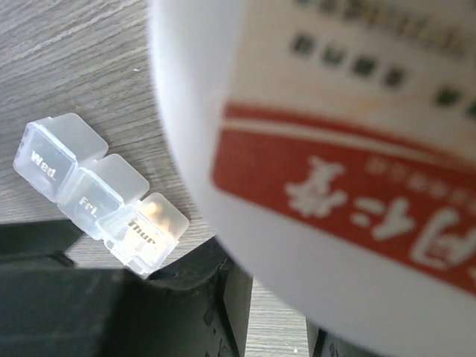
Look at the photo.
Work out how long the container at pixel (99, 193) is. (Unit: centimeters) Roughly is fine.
9 cm
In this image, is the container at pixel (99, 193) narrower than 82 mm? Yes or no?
yes
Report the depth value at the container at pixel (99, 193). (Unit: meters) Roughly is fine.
0.15 m
